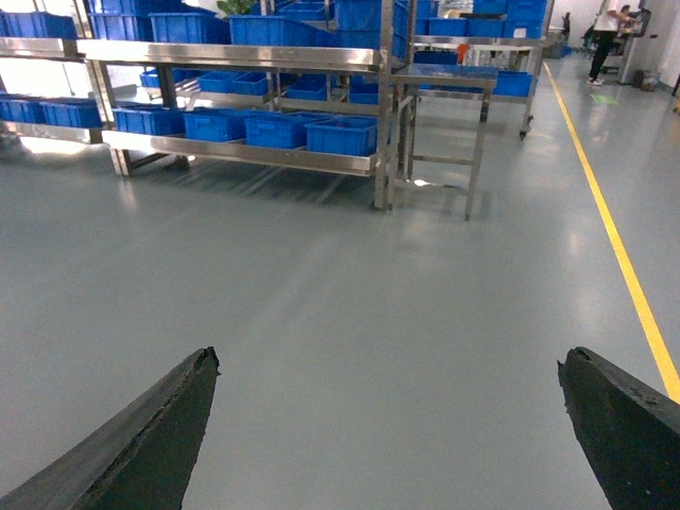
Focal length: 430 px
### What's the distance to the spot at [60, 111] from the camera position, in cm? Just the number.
288.3

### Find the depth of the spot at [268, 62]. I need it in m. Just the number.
2.233

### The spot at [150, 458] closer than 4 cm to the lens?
no

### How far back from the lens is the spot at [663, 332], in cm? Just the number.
163.3

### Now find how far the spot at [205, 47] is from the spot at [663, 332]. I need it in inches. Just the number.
99.9

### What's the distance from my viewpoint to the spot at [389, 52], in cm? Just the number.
214.5

